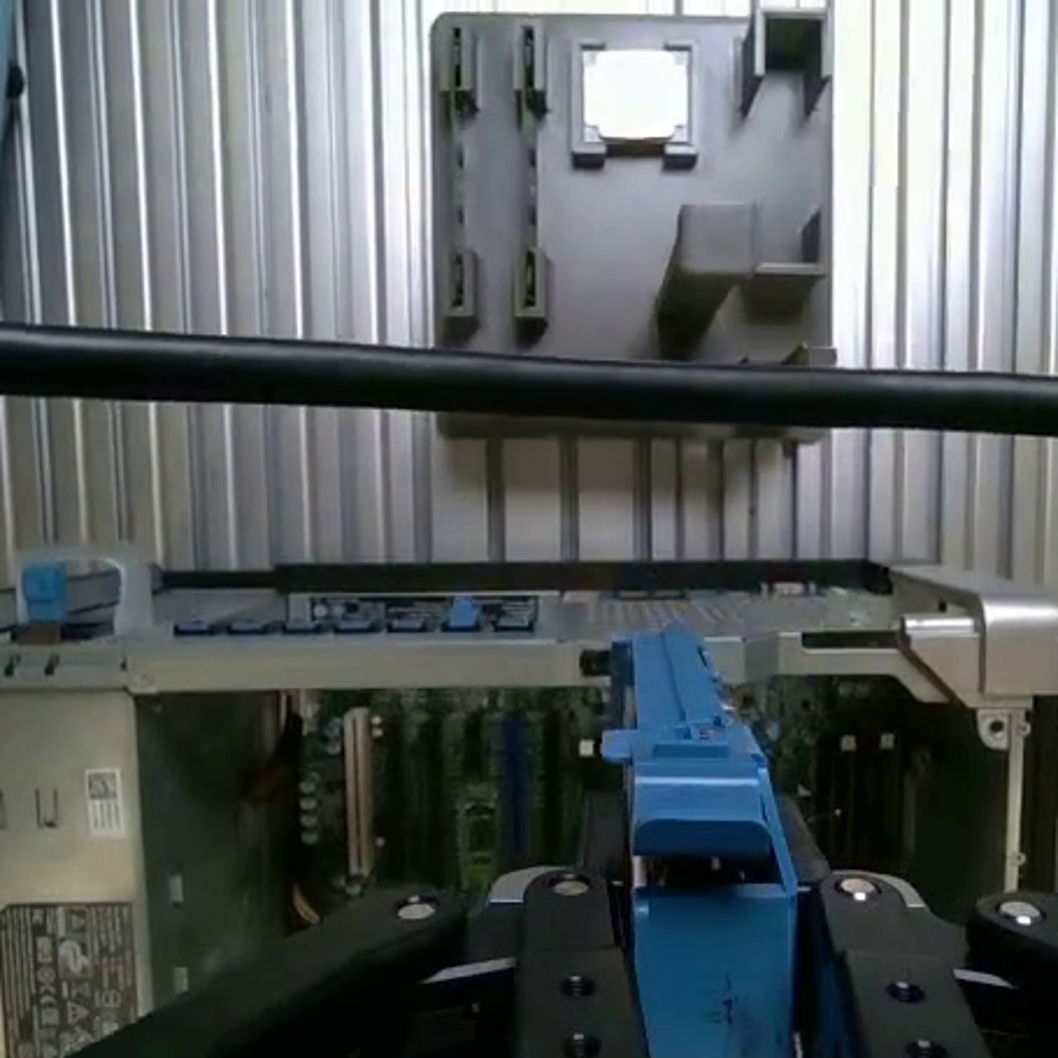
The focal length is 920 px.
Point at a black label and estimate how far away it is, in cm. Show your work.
Location: (66, 952)
Edges: (3, 987), (135, 979)
Size in pixels = sqrt((135 - 3)**2 + (987 - 979)**2) = 132 px
Actual size ~ 4.9 cm
Depth = focal length * actual size / size in pixels = 920 * 4.9 / 132 = 34.2 cm
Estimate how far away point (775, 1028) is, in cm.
11.3
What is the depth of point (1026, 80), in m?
0.484
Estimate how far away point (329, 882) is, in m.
0.480
